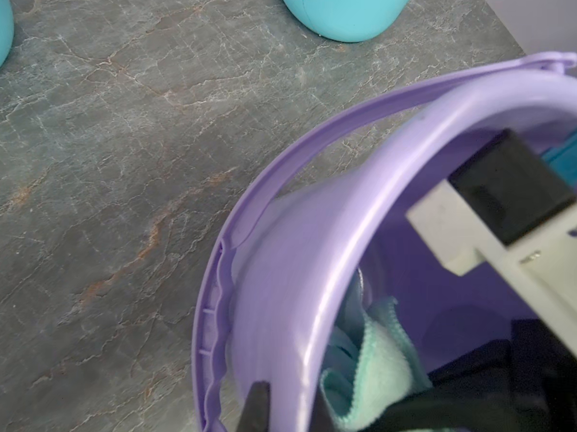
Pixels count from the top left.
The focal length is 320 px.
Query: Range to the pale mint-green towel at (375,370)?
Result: about 135 mm
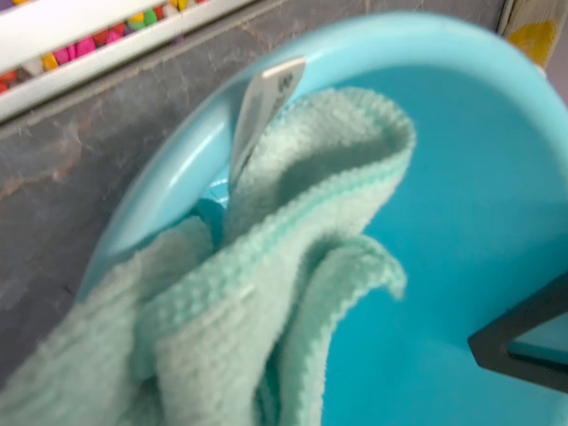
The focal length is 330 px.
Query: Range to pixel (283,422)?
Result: about 63 mm
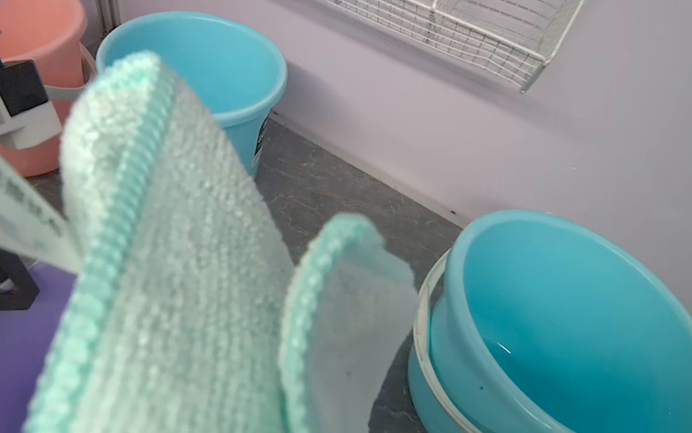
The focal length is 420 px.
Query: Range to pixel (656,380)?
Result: about 401 mm
